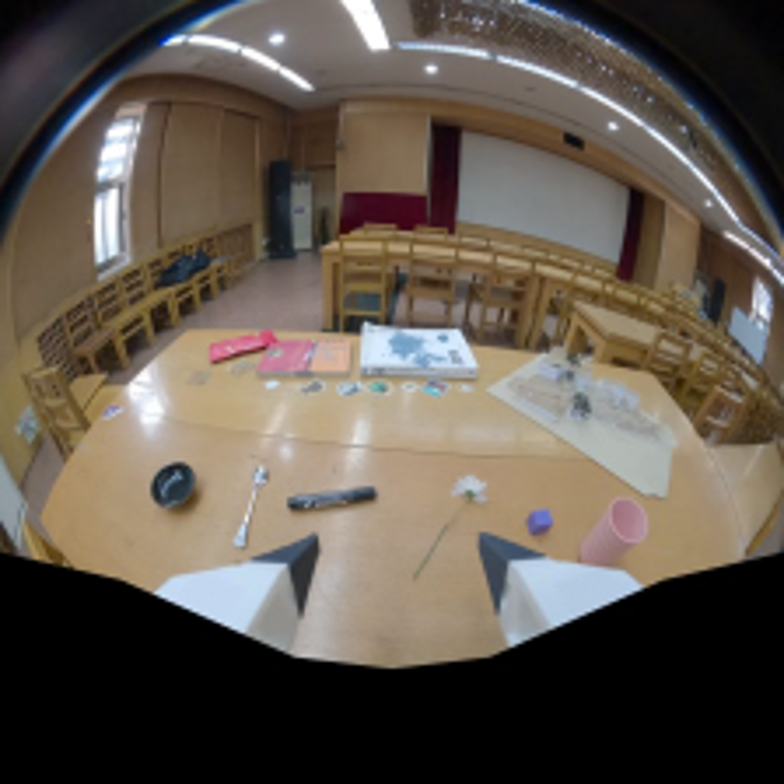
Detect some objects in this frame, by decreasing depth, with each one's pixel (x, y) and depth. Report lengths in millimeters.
1. wooden chair: [365, 274]; 2409 mm
2. pink booklet: [239, 344]; 801 mm
3. pink booklet: [285, 355]; 759 mm
4. beige paper sheet: [642, 463]; 514 mm
5. white flower: [470, 488]; 477 mm
6. silver spoon: [260, 477]; 463 mm
7. black marker: [306, 502]; 423 mm
8. black bowl: [173, 484]; 413 mm
9. purple cube: [540, 519]; 401 mm
10. pink cup: [621, 526]; 351 mm

